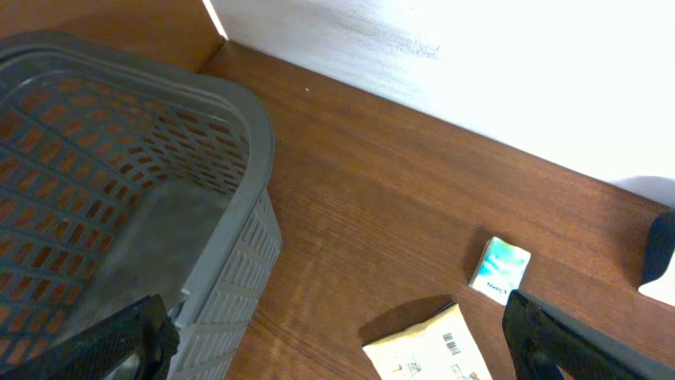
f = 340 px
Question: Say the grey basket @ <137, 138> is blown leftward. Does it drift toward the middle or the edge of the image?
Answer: the edge

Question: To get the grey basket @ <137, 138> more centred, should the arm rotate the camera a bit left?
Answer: yes

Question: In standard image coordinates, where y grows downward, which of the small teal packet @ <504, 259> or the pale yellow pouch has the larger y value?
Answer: the pale yellow pouch

